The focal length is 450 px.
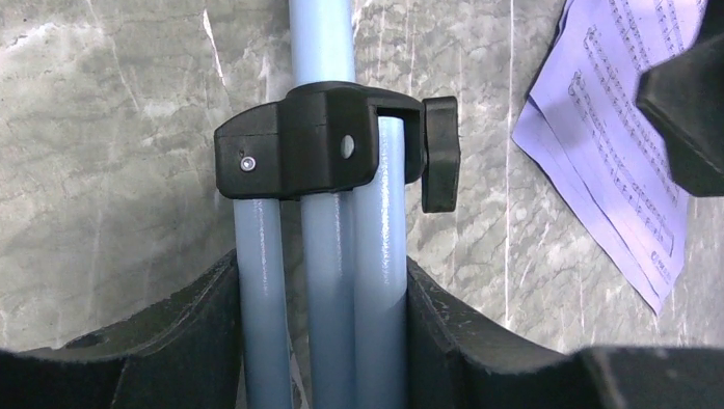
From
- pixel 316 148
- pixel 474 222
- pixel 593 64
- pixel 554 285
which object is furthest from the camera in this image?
pixel 593 64

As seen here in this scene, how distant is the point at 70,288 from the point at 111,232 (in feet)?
0.06

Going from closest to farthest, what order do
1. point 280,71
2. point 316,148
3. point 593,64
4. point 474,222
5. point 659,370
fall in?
point 659,370 → point 316,148 → point 280,71 → point 474,222 → point 593,64

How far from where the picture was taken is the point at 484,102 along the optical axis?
0.24m

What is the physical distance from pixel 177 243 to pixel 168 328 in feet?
0.21

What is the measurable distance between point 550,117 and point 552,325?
4.77 inches

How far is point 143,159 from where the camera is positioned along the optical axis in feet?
0.45

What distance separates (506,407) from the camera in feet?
0.17

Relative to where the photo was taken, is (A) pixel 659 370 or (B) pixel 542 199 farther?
(B) pixel 542 199

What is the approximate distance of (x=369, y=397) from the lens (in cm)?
10.9

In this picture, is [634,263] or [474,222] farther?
[634,263]

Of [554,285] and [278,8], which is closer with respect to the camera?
[278,8]

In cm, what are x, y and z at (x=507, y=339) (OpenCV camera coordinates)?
(2.6, 2.4, 8.0)

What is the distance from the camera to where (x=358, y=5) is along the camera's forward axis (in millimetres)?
194

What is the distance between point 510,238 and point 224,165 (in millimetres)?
174

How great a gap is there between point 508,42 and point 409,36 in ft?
0.26

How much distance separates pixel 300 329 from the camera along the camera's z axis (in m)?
0.16

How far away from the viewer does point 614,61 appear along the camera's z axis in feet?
1.10

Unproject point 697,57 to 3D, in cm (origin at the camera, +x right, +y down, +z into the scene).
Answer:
(11.8, -5.2, 16.2)

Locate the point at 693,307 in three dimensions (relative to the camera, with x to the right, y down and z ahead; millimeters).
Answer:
(281, 88, 389)

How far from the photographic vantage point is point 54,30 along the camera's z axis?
0.12 meters

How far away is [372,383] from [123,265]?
0.264 ft

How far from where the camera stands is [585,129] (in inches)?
11.62
